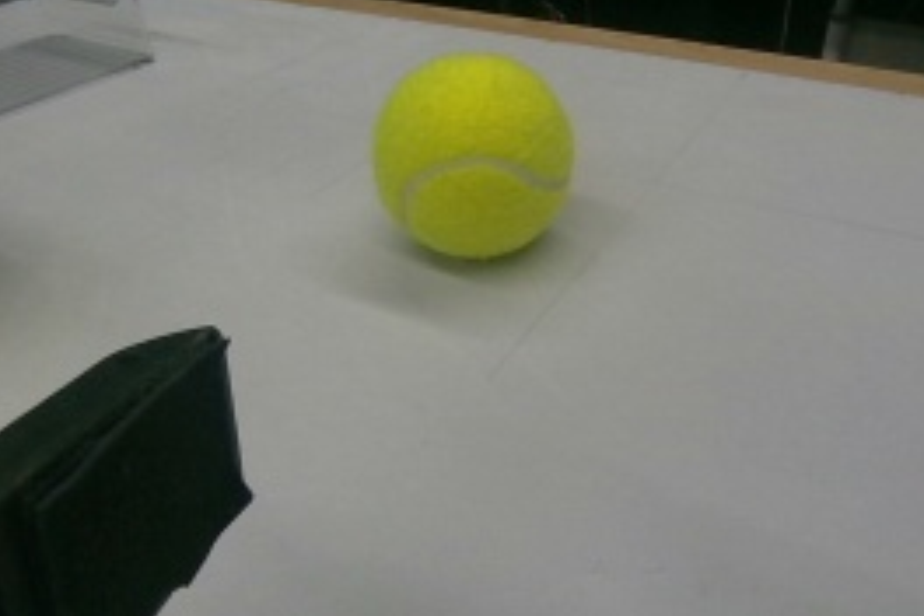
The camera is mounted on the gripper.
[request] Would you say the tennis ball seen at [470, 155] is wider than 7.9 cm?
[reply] No
